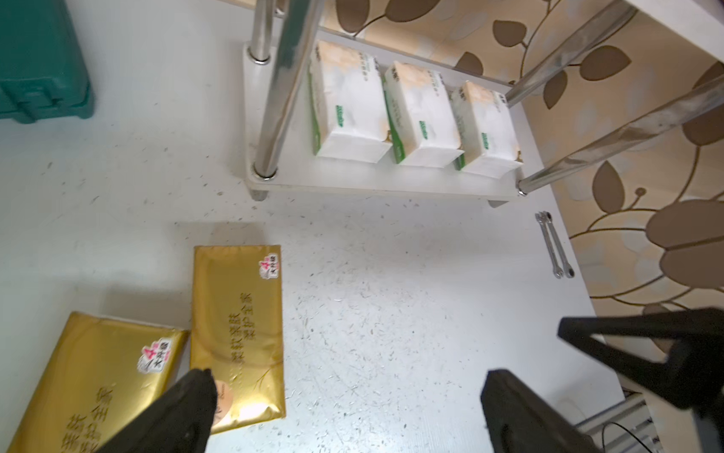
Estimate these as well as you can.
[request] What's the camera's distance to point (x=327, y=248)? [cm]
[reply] Roughly 40.3 cm from the viewpoint.
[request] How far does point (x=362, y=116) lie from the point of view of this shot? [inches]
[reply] 13.4 in from the camera.
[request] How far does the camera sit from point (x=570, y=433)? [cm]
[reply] Its depth is about 6.9 cm.
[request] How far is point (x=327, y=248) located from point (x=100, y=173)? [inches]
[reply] About 10.9 in apart.
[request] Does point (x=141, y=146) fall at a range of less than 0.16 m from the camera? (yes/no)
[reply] no
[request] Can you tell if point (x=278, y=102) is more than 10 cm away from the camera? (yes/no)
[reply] yes
